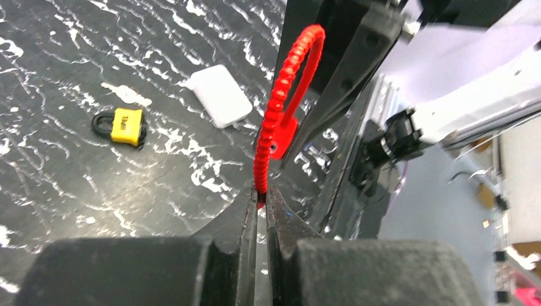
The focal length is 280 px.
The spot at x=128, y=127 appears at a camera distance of 14.9 inches.
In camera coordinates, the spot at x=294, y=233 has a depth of 3.1 inches.
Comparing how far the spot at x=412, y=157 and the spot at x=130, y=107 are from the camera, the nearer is the spot at x=130, y=107.
